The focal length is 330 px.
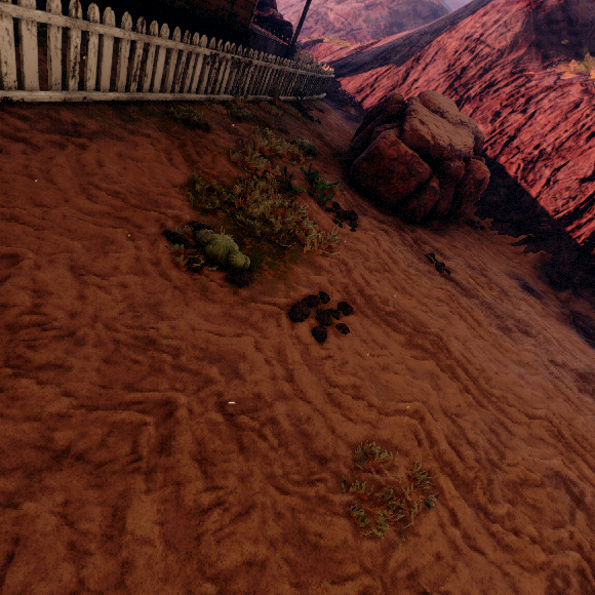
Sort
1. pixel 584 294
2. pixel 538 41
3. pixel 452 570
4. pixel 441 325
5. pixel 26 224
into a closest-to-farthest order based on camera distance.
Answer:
pixel 452 570 < pixel 26 224 < pixel 441 325 < pixel 584 294 < pixel 538 41

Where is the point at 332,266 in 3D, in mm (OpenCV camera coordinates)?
(409, -363, 3842)

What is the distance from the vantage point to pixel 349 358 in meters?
2.82

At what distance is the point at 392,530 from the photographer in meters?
1.91

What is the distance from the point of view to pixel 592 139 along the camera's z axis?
30.0ft

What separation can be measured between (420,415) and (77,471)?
7.80 ft

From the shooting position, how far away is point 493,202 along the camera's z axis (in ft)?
31.1

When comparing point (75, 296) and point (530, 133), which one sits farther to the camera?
point (530, 133)

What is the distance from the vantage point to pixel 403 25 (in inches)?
1431

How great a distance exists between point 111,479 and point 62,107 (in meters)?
4.19

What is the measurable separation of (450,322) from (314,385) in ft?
8.64

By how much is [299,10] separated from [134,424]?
2151 inches

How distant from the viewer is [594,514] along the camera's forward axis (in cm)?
280

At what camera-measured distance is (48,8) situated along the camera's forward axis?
10.5ft

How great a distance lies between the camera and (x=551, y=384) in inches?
169

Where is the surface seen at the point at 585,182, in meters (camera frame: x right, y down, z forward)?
(7.55, -3.03, 8.81)

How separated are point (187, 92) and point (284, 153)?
2.01 m

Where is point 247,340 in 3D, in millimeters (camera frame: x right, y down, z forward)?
(-373, 318, 2434)

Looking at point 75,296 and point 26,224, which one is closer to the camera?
point 75,296

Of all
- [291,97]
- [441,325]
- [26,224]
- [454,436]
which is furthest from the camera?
[291,97]

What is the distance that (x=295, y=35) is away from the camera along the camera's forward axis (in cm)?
1338

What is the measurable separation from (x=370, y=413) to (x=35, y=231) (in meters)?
2.76

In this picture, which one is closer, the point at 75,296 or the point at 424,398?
the point at 75,296
